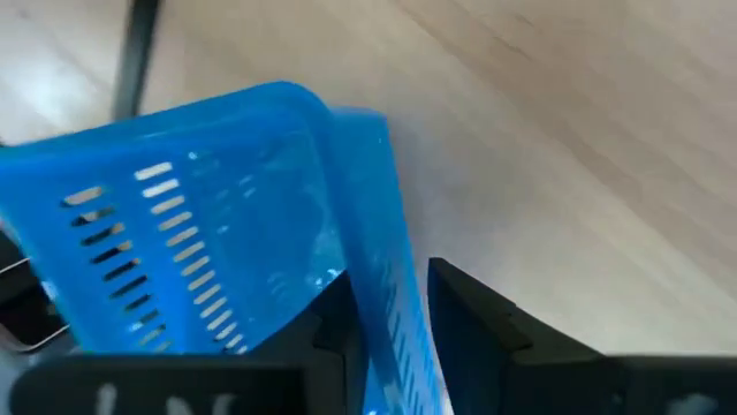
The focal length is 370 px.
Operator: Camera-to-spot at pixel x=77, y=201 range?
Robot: approximately 4.8 inches
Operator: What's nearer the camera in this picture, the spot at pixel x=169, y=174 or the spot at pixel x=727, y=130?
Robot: the spot at pixel x=727, y=130
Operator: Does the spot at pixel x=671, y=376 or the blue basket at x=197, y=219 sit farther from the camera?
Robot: the blue basket at x=197, y=219
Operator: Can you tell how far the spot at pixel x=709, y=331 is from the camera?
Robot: approximately 3.9 inches
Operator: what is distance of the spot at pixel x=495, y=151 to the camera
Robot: approximately 4.1 inches
